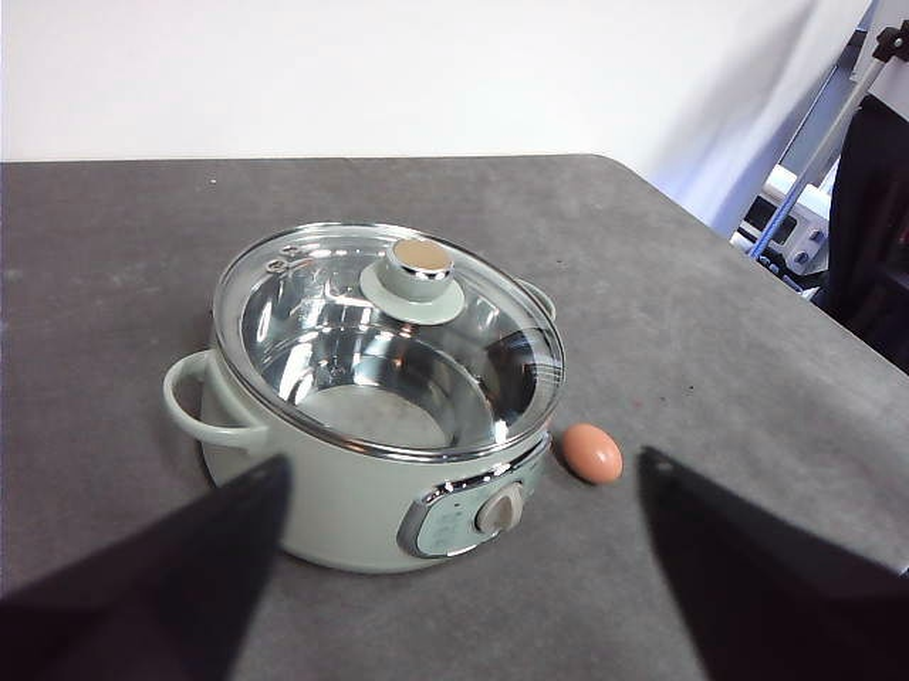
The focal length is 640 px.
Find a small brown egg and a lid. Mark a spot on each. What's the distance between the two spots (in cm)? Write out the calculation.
Small brown egg: pixel (591, 453), depth ≈ 55.9 cm
Lid: pixel (374, 334), depth ≈ 52.0 cm
Gap in the image plane ≈ 21.0 cm
Depth gap = 55.9 − 52.0 = 3.9 cm
Straight-line distance = √(gap in the image plane² + depth gap²) = √(21.0² + 3.9²) = 21.4 cm
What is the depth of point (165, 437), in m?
0.48
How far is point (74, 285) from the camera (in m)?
0.57
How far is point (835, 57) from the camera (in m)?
1.48
